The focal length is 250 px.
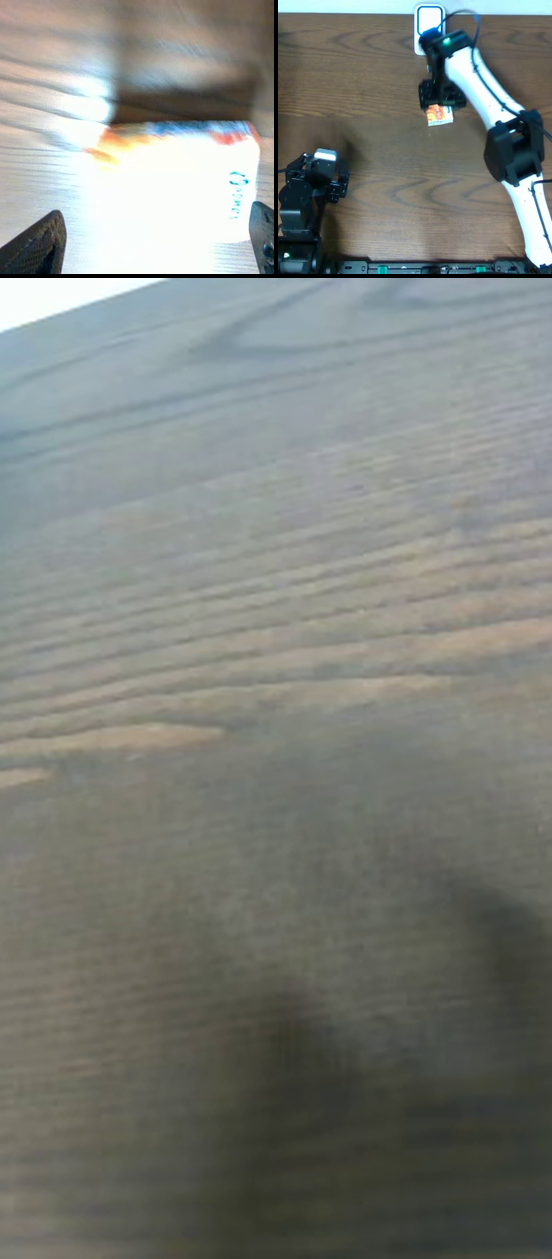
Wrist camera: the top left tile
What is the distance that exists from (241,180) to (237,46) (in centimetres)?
5.8

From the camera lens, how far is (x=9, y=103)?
13.8 centimetres

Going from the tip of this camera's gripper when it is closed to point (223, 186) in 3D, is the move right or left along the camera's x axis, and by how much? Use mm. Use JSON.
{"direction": "right", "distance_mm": 32}

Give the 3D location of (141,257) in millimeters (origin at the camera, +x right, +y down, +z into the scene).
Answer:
(4, 95, 194)

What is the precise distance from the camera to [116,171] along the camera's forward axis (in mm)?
102

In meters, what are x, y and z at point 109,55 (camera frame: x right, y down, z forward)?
(-0.013, -0.038, 0.115)

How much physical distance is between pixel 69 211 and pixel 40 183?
0.096ft

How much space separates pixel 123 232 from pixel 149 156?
0.341 ft

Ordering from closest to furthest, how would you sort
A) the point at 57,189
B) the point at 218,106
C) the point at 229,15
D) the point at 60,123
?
the point at 229,15 < the point at 218,106 < the point at 60,123 < the point at 57,189

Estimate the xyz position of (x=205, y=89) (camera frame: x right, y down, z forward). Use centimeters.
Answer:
(3.3, -2.3, 11.6)

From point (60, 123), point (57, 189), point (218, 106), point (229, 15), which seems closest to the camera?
point (229, 15)

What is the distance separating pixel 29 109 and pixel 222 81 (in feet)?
0.34

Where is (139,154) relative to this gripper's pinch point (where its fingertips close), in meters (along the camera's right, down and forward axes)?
(-0.004, -0.027, 0.004)

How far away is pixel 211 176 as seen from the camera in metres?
0.10

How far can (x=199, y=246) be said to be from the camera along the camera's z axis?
176 mm

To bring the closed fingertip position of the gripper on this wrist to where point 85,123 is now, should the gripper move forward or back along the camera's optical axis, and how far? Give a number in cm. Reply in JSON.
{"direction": "forward", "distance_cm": 4.2}

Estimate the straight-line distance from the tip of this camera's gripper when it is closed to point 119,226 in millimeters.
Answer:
90

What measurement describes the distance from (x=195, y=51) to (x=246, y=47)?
0.02 meters

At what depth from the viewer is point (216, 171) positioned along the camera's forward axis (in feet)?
0.33

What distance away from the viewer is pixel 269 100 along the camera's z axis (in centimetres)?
11.4

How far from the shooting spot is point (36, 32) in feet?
0.38

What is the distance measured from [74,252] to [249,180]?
0.16m

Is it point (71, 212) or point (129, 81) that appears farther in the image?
point (71, 212)

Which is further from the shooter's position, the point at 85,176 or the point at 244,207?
the point at 85,176

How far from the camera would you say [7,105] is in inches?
5.47

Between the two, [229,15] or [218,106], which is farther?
[218,106]

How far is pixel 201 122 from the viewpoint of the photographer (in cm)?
11.3
